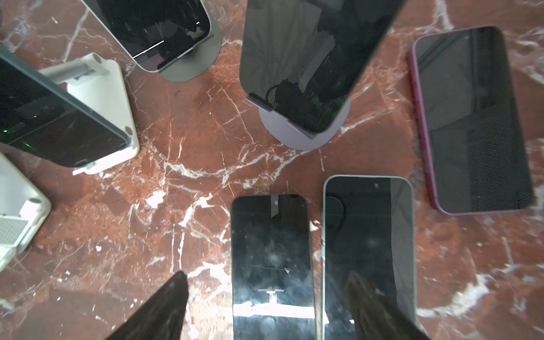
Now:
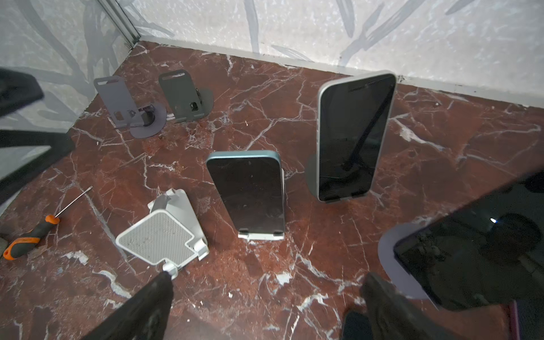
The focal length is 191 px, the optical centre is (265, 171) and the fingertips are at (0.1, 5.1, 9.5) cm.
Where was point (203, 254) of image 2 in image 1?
[42, 218]
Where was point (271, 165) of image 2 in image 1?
out of view
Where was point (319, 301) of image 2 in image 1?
[203, 205]
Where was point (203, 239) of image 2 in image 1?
[36, 200]
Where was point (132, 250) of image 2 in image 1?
out of view
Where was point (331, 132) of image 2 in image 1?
out of view
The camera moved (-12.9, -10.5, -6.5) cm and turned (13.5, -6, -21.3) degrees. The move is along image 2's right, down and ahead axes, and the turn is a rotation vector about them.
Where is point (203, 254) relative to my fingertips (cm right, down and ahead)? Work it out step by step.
Match in image 1: (42, 218)
Lens distortion: small
Corrected for the turn = (42, 218) rotated by (-13.5, 6, 21.3) degrees = (69, 182)
Shift in x = 69 - 203 = -134 px
Pixels from centre = 69 - 265 = -196 px
Depth = (focal length * move right - pixels from centre * move ahead) / shift = (191 * (-12.9) - (-196) * (-6.5)) / (-134) = (-2463.9 - 1274) / (-134) = -3737.9 / (-134) = 27.9 cm
Right of the camera: about -9.0 cm
Down from the camera: about 11.2 cm
From the fingertips = (right, down, depth) - fingertips = (-9.0, 11.2, 27.9) - (0.1, 5.1, 9.5) = (-9.1, 6.1, 18.4) cm
Would closing now pinch that exact spot? no
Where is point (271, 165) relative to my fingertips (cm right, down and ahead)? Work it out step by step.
Match in image 1: out of view, so can't triangulate
Estimated depth: about 17.4 cm
Right of the camera = (x - centre x) * depth / focal length = (271 - 265) * 17.4 / 191 = 0.5 cm
Down from the camera = (y - centre y) * depth / focal length = (165 - 171) * 17.4 / 191 = -0.5 cm
From the fingertips = (right, down, depth) - fingertips = (0.5, -0.5, 17.4) - (0.1, 5.1, 9.5) = (0.4, -5.6, 7.9) cm
Would closing now pinch that exact spot? no
